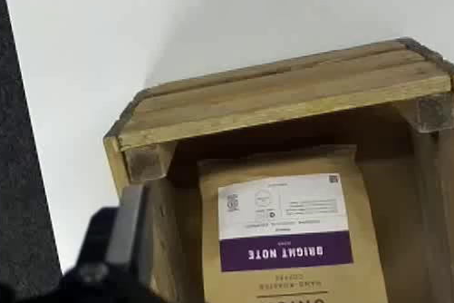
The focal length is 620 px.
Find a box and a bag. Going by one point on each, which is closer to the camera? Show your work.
Box: pixel (374, 96), depth ≈ 36.4 cm
Bag: pixel (294, 280), depth ≈ 44.0 cm
Compare the depths: 36.4 < 44.0
Closer to the camera: box
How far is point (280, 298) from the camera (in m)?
0.436
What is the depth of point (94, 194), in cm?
55.0
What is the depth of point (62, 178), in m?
0.548
